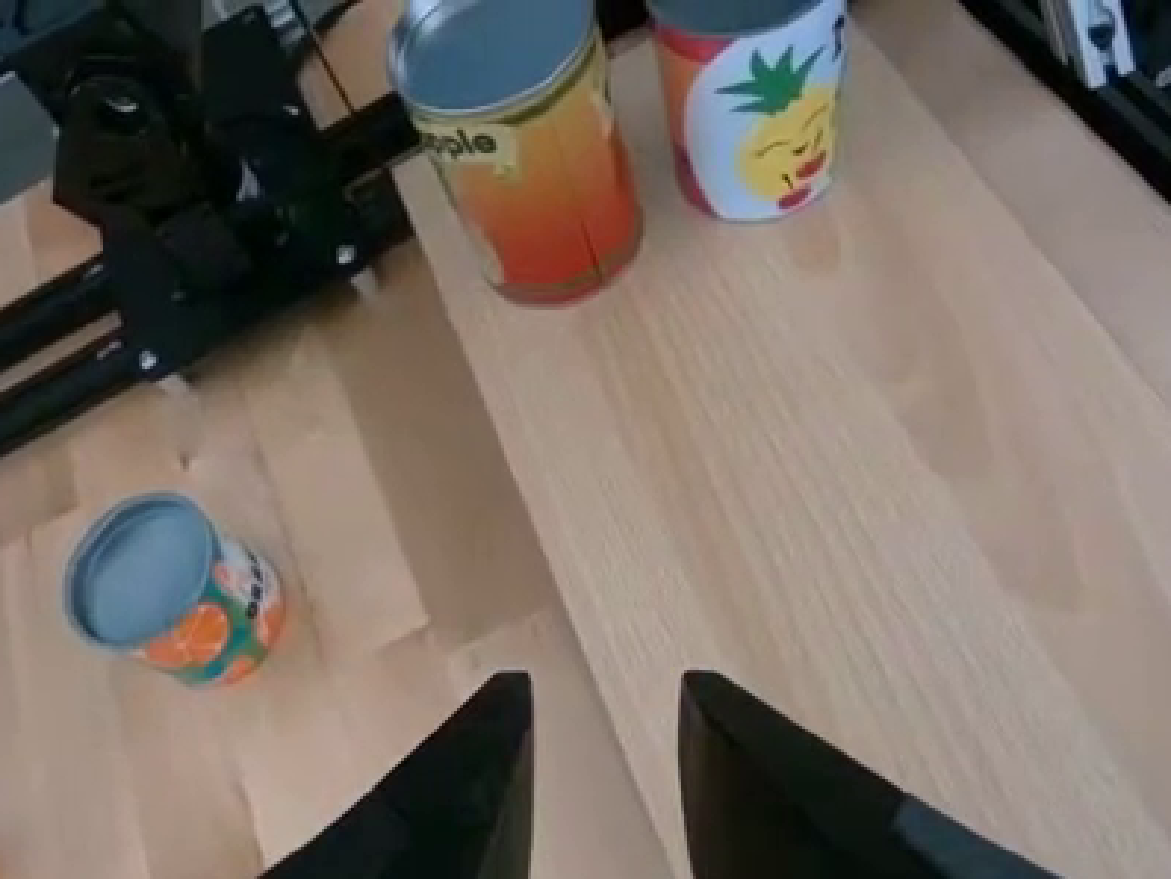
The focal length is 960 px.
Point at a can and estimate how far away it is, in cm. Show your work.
Position in the image: (494, 60)
Edges: (434, 163), (615, 123)
Span in the image = sqrt((615 - 434)^2 + (163 - 123)^2) = 185 px
True span ≈ 6.1 cm
Depth = focal length * true span / span in the image = 960 * 6.1 / 185 = 31.7 cm
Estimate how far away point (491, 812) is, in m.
0.070
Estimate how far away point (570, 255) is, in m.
0.344
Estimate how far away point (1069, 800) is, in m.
0.259
